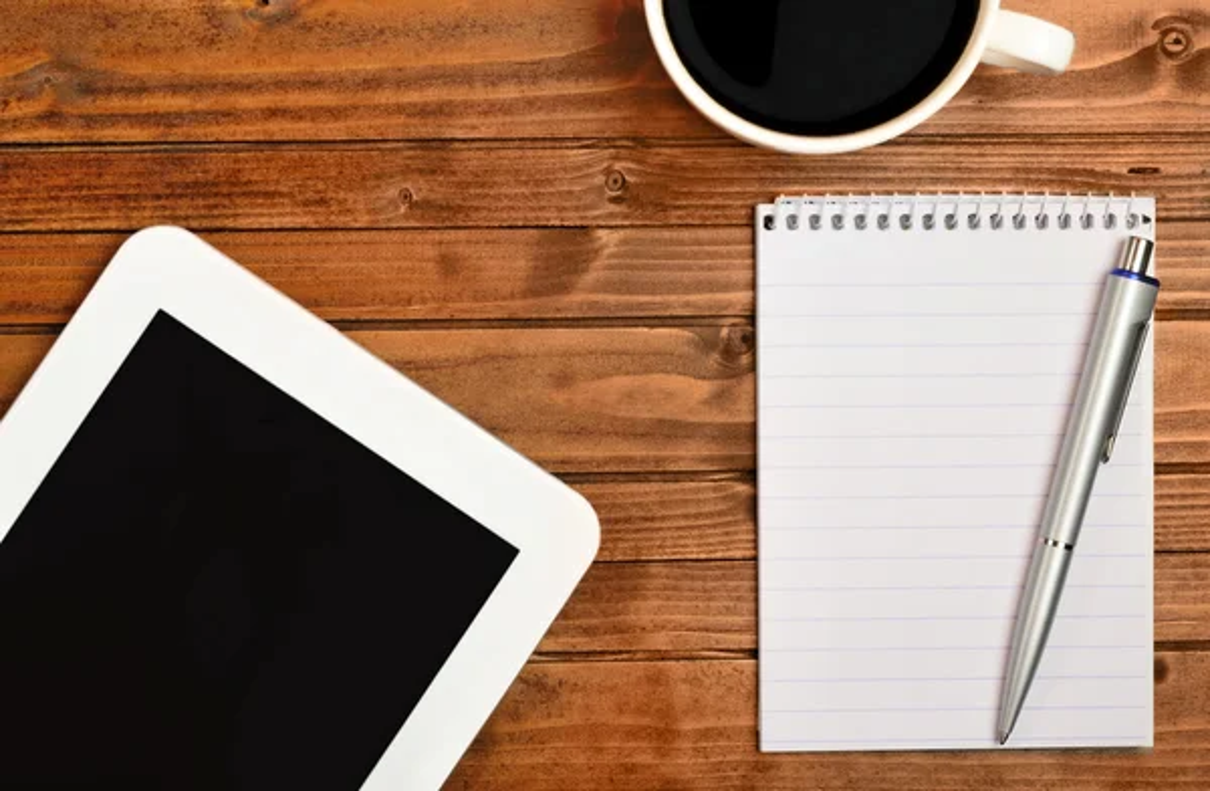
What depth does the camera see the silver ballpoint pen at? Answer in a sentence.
The camera is 0.473 m from the silver ballpoint pen.
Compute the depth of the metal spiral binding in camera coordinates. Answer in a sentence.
It's roughly 0.477 m from the lens.
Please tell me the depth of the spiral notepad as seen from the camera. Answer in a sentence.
I'd estimate 0.478 m.
